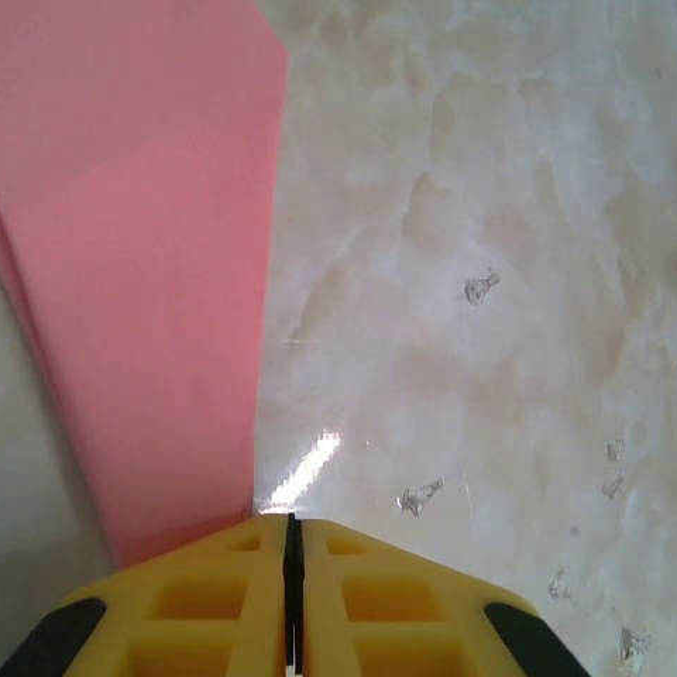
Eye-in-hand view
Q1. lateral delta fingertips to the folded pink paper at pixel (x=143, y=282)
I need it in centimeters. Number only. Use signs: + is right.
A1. -2.4

